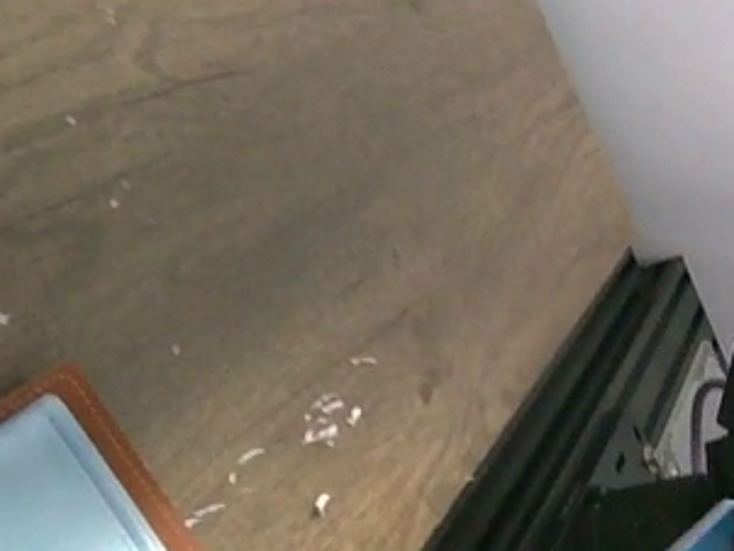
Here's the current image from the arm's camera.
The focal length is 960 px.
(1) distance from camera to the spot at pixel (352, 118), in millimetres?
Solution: 429 millimetres.
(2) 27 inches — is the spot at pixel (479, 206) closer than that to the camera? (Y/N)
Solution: Y.
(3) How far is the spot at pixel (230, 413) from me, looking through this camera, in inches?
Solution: 12.5 inches.
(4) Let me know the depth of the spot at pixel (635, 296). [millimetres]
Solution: 637 millimetres.
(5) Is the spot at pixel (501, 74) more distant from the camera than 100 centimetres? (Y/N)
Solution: N.
